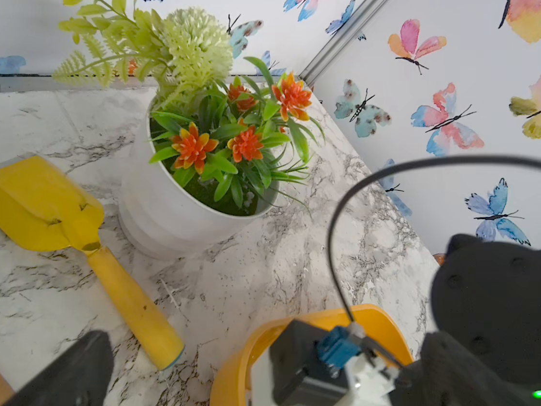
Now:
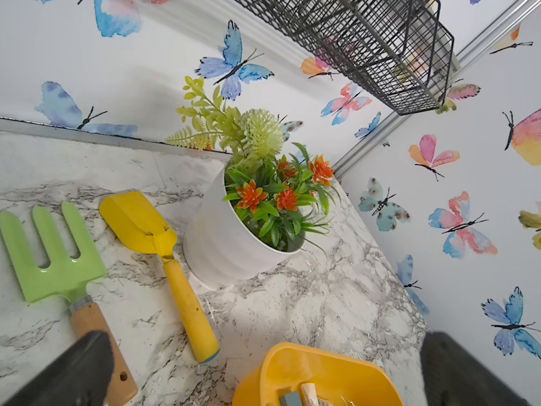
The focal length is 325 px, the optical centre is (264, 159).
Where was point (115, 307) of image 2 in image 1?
[20, 336]
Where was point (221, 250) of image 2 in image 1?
[165, 226]
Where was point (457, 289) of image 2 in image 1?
[440, 187]
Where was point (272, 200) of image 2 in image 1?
[226, 150]
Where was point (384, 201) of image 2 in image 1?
[362, 104]
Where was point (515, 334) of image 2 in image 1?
[497, 223]
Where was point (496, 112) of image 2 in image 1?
out of view
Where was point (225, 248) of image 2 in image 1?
[169, 223]
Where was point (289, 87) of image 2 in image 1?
out of view
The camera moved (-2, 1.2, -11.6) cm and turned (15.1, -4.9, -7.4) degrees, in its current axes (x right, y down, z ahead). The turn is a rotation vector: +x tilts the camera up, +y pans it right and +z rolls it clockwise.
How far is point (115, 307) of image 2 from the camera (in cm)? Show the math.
Same point in image 1: (20, 336)
Lens distortion: small, but non-square pixels can throw off triangulation
Depth by eye ≈ 31.7 cm
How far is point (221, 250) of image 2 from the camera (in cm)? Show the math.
Same point in image 1: (165, 226)
Lens distortion: small, but non-square pixels can throw off triangulation
Depth by eye ≈ 35.7 cm
